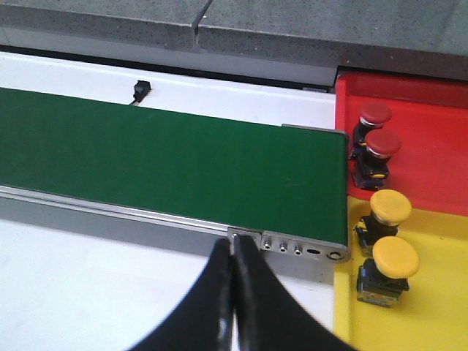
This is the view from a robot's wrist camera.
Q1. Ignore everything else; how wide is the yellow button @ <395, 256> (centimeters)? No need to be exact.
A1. 4

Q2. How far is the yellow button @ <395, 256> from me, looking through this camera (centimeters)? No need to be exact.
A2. 30

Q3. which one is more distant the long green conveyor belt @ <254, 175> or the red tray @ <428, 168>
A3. red tray

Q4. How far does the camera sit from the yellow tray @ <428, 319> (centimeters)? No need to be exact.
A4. 34

